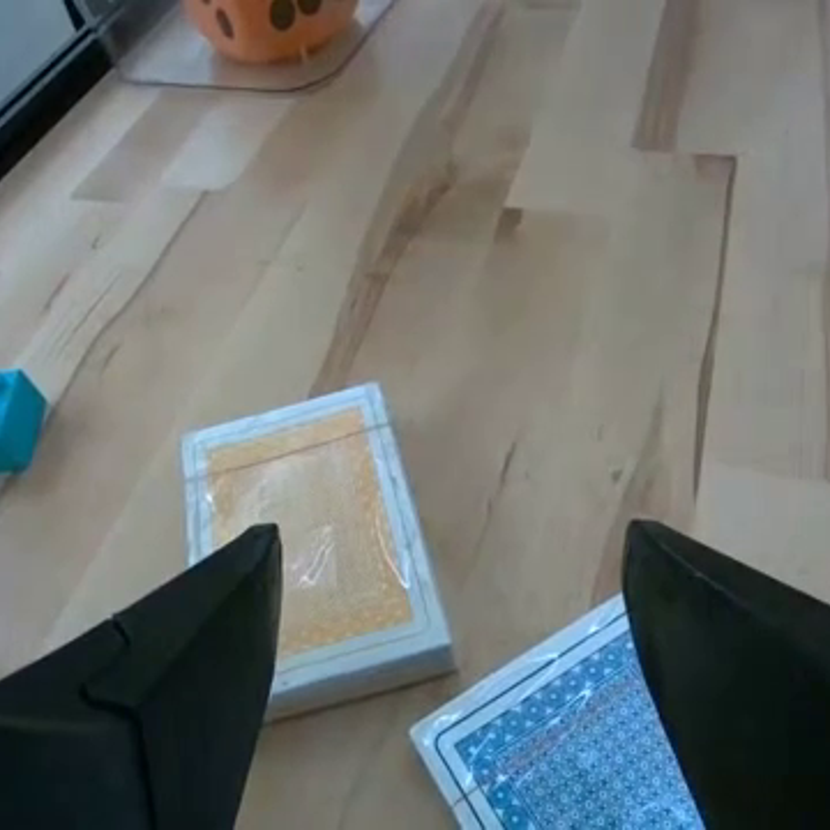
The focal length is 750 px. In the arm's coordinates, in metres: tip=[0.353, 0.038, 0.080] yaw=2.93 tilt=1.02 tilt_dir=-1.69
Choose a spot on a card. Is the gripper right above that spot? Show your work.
Card: pixel (545, 748)
Going straight down, the gripper lands at: (491, 716)
Error right in the picture ~ 0.012 m
Error up in the picture ~ -0.007 m
Picture right, in the arm's axes = (cos(yaw), sin(yaw)) = (cos(2.93), sin(2.93)) = (-0.978, 0.210)
Picture up, in the arm's axes = (-sin(yaw), cos(yaw)) = (-0.210, -0.978)
Move = error right * picture right + error up * picture up = 0.012 * (-0.978, 0.210) + (-0.007) * (-0.210, -0.978) = (-0.010, 0.009) m
New position = tip + move = (0.353, 0.038) + (-0.010, 0.009) = (0.343, 0.047) m
Length of the move = sqrt((-0.010)**2 + 0.009**2) = 0.013 m
Lined up (within 0.02 m)? 0.013 < 0.02, so yes
